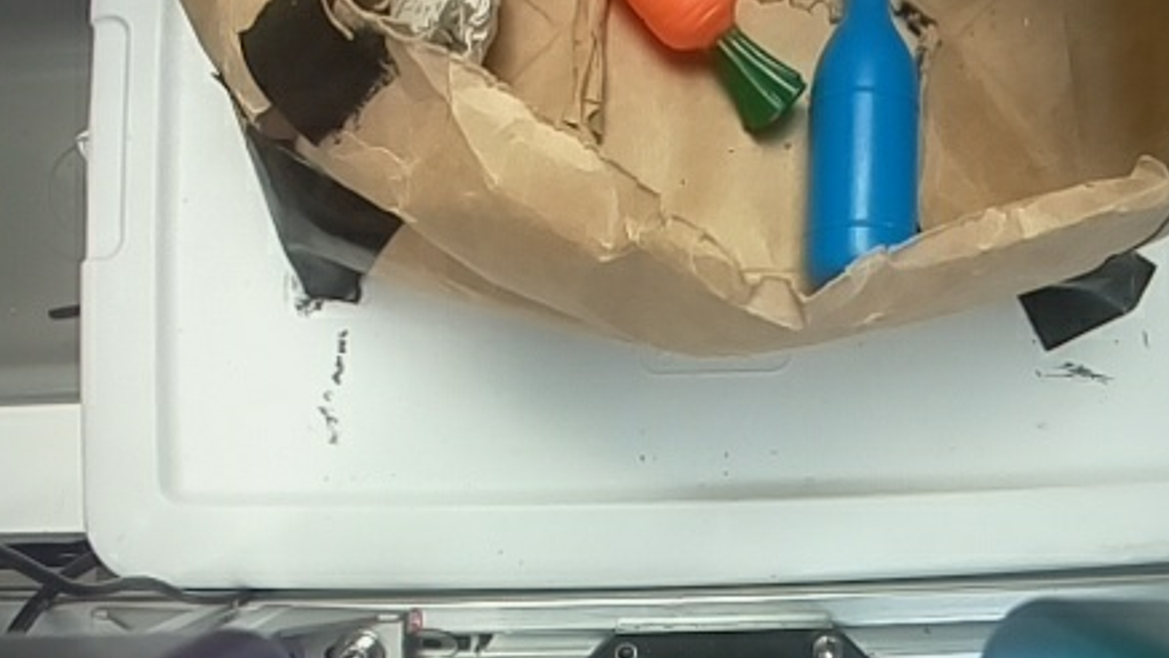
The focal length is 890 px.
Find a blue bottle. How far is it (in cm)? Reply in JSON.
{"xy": [862, 188], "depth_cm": 25.4}
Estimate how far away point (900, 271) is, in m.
0.152
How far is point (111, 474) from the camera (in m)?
0.280
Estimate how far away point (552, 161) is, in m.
0.158
